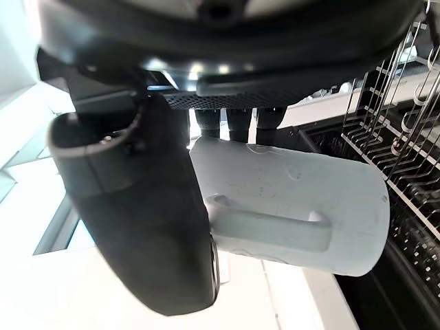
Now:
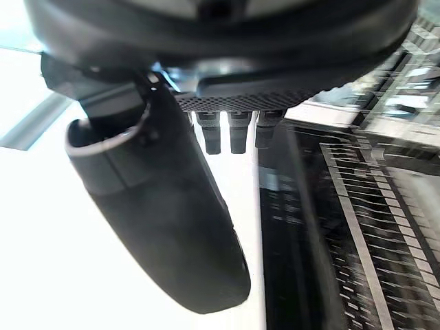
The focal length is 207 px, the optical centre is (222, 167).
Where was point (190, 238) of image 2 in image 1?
on the gripper
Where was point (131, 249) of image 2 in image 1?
on the gripper
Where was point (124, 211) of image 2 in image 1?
on the gripper
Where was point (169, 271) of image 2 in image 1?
on the gripper
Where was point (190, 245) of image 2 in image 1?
on the gripper
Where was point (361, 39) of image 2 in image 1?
on the gripper
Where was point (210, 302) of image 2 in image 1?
on the gripper
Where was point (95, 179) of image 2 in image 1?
on the gripper
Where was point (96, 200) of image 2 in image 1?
on the gripper
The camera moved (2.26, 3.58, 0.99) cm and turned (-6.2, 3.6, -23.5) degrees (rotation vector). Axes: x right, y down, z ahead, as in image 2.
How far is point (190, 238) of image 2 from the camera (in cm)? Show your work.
In image 1: it moves with the camera, so can't triangulate
Estimated depth ≈ 6.1 cm
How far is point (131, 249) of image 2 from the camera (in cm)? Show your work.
In image 1: it moves with the camera, so can't triangulate
Estimated depth ≈ 6.0 cm
